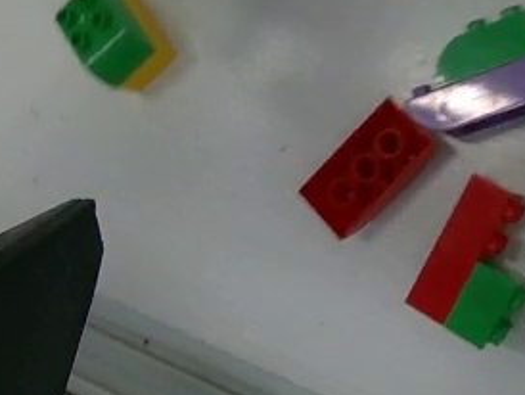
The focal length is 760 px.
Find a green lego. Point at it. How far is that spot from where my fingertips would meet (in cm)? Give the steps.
Where the fingertips would meet: at (310, 220), depth: about 14.9 cm
Green lego: at (487, 46), depth: about 31.9 cm
Forward = object depth - fingertip depth = 31.9 - 14.9 = 17.0 cm
Right of the fingertips: about 6.8 cm
Down from the fingertips: about -5.1 cm
Total distance = sqrt(forward^2 + right^2 + down^2) = sqrt(17.0^2 + 6.8^2 + (-5.1)^2) = 19.0 cm
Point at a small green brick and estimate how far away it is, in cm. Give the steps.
Pixel: (100, 27)
Edges: (78, 53), (131, 13)
Size in pixels = sqrt((131 - 78)^2 + (53 - 13)^2) = 66 px
Actual size: about 3.4 cm
Depth = focal length * actual size / size in pixels = 760 * 3.4 / 66 = 39.2 cm
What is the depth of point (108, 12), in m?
0.38
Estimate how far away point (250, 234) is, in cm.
38.6
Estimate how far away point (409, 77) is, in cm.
36.2
